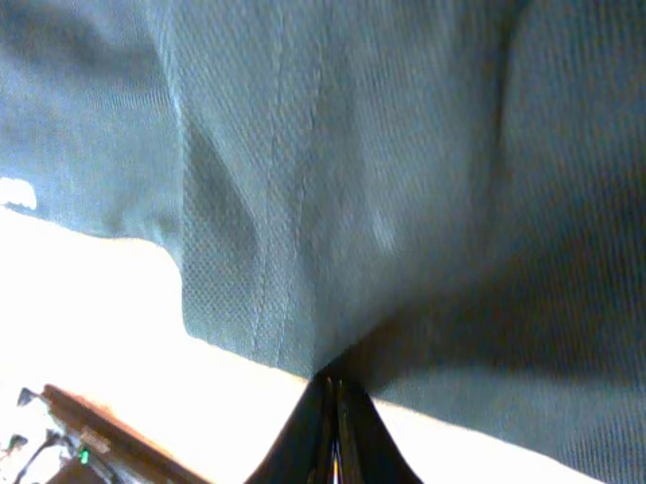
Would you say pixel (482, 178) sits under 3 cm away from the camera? No.
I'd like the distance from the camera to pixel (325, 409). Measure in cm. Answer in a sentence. Along the camera's viewing axis, pixel (325, 409) is 7.9 cm out.
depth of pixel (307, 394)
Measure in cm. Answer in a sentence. The camera is separated from pixel (307, 394) by 8.2 cm.
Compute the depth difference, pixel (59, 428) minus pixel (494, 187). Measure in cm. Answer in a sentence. The front-to-back separation from pixel (494, 187) back to pixel (59, 428) is 38.4 cm.
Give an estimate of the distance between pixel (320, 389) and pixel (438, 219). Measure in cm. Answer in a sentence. A straight line from pixel (320, 389) to pixel (438, 219) would be 4.0 cm long.
